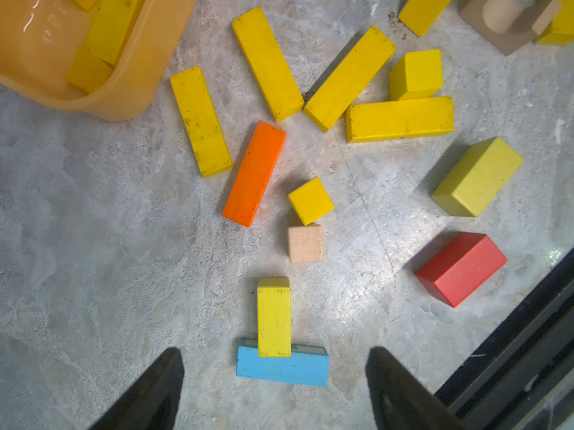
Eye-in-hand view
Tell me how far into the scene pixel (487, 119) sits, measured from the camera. The depth is 24 centimeters.
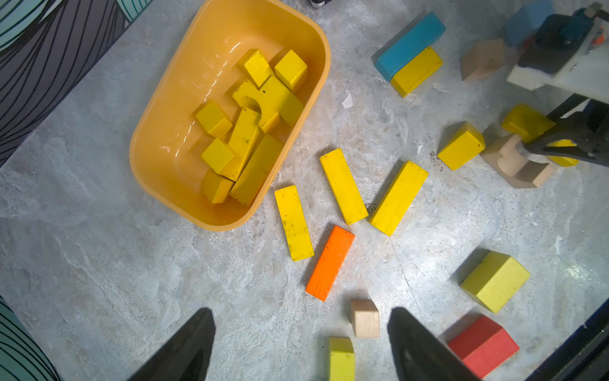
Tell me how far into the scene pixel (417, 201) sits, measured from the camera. The depth is 28 centimeters.
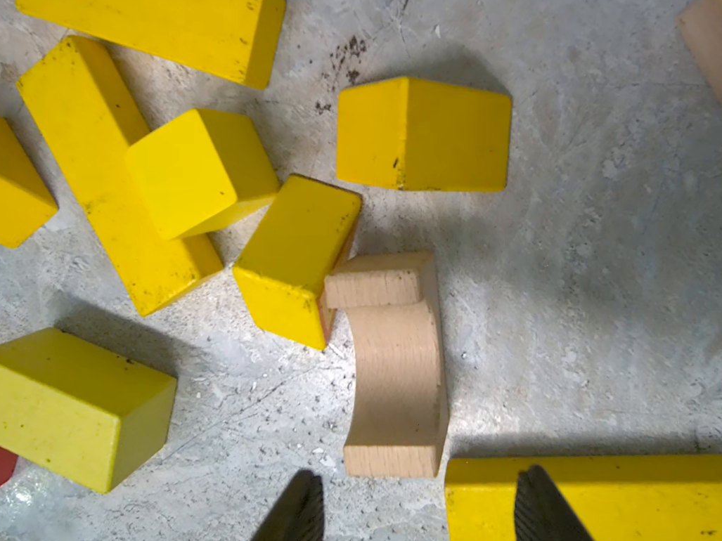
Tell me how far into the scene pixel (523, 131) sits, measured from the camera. The depth is 15 centimeters.
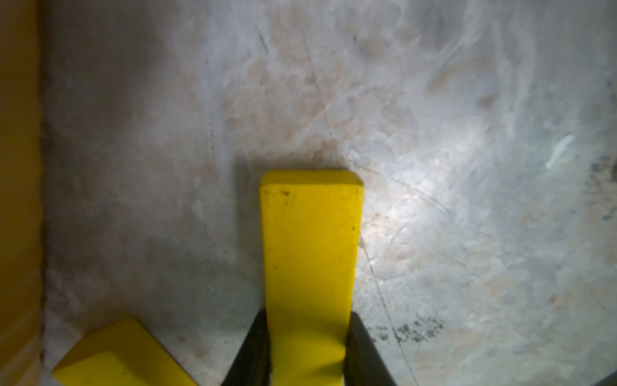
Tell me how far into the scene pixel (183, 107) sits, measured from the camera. The depth is 7 centimeters.
